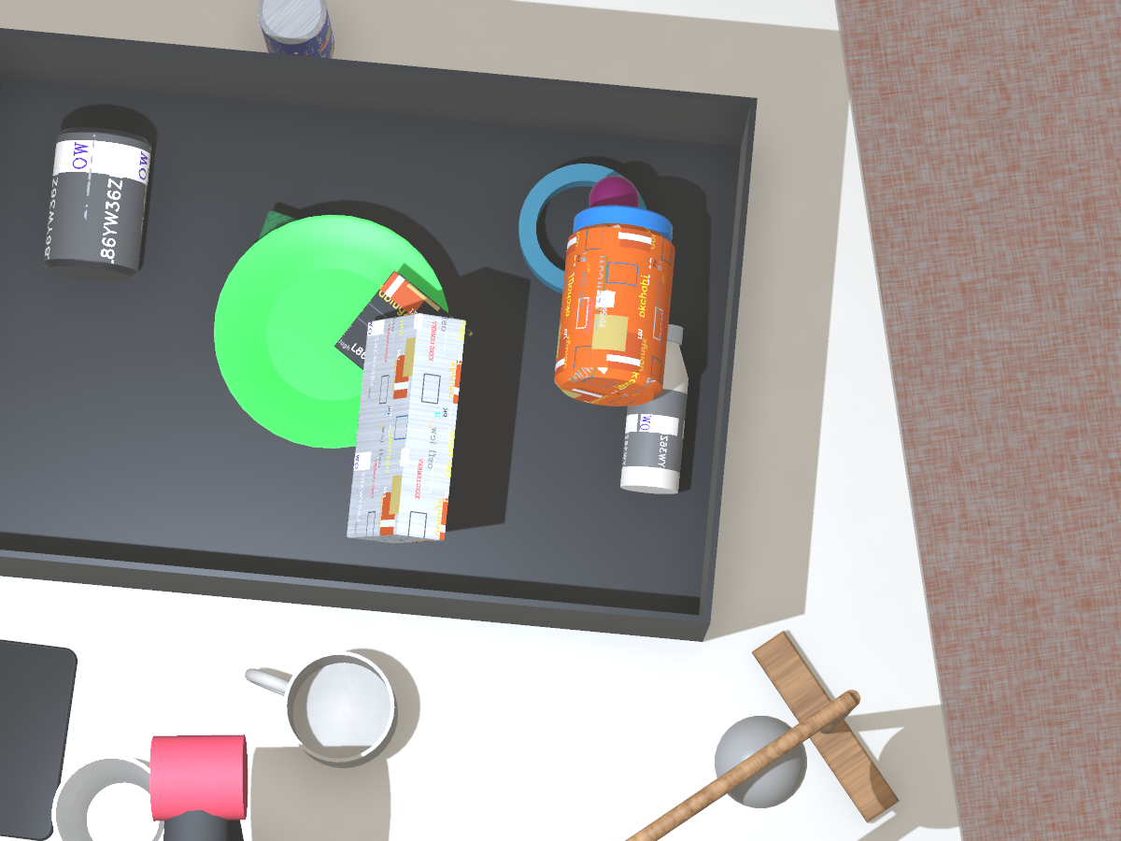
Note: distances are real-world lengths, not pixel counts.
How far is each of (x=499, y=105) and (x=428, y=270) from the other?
0.459ft

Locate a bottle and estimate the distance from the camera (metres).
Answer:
(658, 429), 3.467 metres

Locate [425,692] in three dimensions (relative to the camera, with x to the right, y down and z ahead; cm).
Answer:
(-10.5, 21.3, 348.7)

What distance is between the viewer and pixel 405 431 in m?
3.332

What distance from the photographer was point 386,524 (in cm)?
334.2

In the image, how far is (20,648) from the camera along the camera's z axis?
137.13 inches

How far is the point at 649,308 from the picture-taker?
3.416m

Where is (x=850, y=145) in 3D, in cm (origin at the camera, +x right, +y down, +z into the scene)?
(23.0, -21.9, 354.6)

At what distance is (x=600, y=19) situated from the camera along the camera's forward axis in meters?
3.559

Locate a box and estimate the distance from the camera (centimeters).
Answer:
(406, 429), 333.1 centimeters

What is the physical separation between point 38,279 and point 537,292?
0.394 meters

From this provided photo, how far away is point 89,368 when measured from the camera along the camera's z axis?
11.541 ft

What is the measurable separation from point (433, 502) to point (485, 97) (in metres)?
0.331

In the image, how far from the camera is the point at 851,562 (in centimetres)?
350.2

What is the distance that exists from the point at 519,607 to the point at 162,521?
327 millimetres

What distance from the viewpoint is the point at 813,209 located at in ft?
11.610
